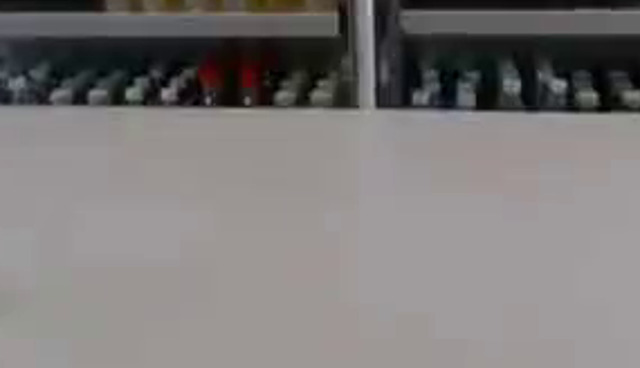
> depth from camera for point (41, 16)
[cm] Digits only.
141.4
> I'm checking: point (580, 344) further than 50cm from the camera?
no
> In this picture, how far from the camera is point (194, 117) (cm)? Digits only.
66.2
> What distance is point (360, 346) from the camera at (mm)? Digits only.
349
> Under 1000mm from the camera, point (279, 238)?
yes
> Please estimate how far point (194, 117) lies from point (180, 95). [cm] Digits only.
82.7
